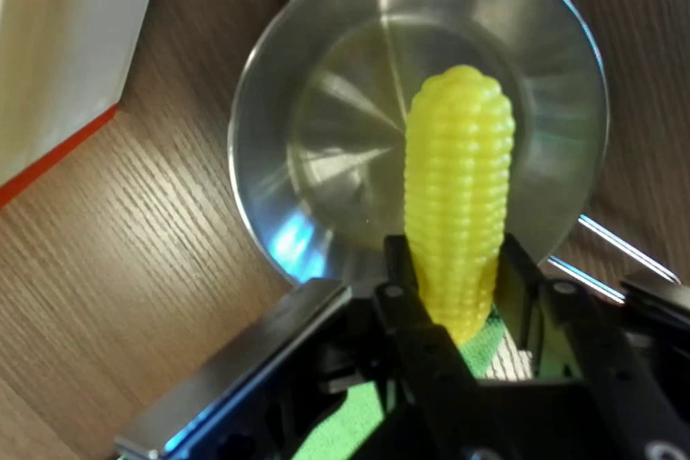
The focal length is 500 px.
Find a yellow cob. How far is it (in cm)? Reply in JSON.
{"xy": [461, 122], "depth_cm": 14.1}
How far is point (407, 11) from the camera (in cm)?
18.0
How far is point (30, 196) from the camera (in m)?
0.19
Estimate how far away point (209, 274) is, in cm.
21.2
